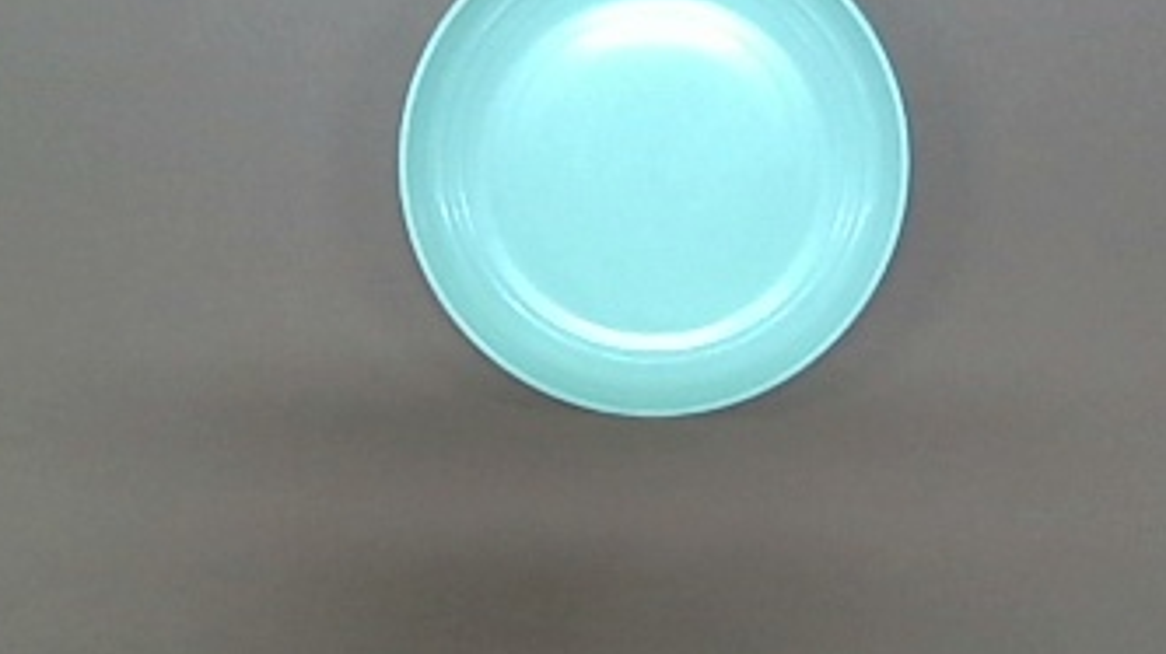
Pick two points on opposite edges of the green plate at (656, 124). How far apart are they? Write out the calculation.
True size ≈ 19.8 cm
Edge pixels: (400, 162), (908, 162)
Apparent size = 908 − 400 = 508 px
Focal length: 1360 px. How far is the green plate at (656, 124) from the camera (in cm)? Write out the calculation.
Depth = focal length × true size / apparent size = 1360 × 19.8 / 508 = 53.0 cm
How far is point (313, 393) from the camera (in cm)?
56.4
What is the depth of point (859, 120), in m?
0.535
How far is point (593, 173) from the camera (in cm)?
54.6
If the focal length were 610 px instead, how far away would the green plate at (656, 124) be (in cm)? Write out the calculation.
Depth = focal length × true size / apparent size = 610 × 19.8 / 508 = 23.8 cm
